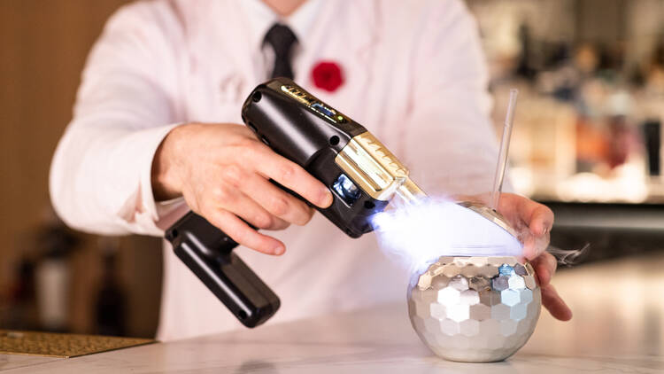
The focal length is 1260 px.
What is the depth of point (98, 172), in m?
1.070
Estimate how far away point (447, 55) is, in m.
1.318
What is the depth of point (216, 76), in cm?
132.4
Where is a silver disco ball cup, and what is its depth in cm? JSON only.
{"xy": [475, 307], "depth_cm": 81.4}
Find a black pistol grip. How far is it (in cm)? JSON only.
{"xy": [222, 269], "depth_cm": 96.8}
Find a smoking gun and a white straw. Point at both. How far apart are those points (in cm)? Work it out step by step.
Smoking gun: pixel (320, 158), depth ≈ 86.3 cm
White straw: pixel (504, 150), depth ≈ 85.7 cm
Gap in the image plane ≈ 12.6 cm
Depth gap = 86.3 − 85.7 = 0.6 cm
Distance = √(gap in the image plane² + depth gap²) = √(12.6² + 0.6²) = 12.6 cm
